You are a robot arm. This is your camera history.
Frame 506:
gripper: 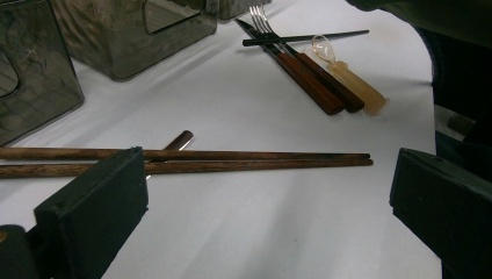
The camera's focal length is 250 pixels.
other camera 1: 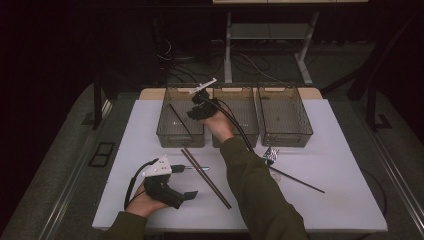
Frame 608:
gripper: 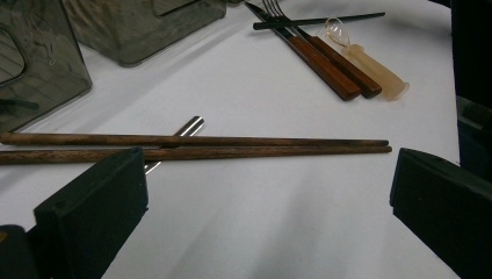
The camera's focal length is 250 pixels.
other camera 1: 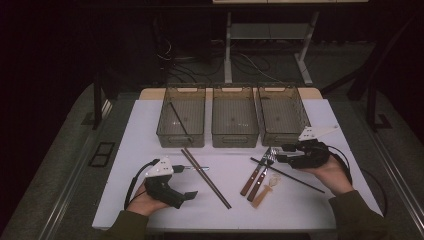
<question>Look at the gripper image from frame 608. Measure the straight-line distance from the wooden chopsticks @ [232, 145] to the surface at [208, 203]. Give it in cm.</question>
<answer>4.4 cm</answer>
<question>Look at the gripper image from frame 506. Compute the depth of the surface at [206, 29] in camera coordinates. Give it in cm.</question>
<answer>28.5 cm</answer>
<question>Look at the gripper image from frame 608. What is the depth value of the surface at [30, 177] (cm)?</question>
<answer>13.7 cm</answer>
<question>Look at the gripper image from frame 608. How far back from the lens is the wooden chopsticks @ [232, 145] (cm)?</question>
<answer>17.0 cm</answer>
